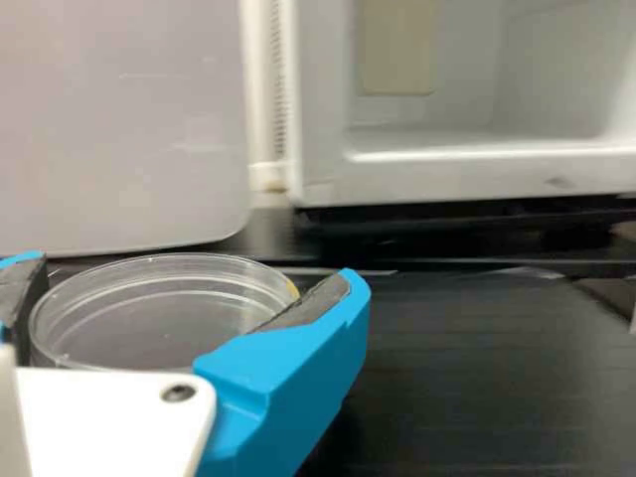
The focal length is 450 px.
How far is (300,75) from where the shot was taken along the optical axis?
0.30 metres

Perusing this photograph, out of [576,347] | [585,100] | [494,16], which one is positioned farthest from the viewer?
[494,16]

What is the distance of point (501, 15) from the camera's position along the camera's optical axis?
54.9cm

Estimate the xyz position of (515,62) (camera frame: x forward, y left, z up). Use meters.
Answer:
(0.534, -0.234, 0.208)

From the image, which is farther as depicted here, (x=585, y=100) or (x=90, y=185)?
(x=585, y=100)

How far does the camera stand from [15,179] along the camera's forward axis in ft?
1.08

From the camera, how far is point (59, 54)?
11.95 inches

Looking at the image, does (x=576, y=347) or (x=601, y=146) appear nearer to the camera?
(x=576, y=347)

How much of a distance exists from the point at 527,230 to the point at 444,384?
0.19m

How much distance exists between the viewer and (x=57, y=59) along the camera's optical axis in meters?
0.30

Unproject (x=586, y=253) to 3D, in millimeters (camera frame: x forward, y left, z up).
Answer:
(329, -197, -12)

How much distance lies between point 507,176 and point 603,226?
94mm

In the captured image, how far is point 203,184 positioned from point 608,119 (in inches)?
13.72

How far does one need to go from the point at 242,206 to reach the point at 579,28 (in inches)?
14.17

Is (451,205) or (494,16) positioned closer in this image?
(451,205)

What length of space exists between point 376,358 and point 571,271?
0.18m

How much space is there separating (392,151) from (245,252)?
136mm

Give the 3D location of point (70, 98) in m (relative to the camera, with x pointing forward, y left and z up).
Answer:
(0.312, 0.172, 0.096)

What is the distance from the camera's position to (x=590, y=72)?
41.2 cm

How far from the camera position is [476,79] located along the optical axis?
576 millimetres

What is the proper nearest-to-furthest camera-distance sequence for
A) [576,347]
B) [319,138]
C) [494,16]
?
[576,347] → [319,138] → [494,16]

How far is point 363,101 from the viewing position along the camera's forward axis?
589 millimetres

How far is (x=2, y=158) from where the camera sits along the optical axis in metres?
0.33
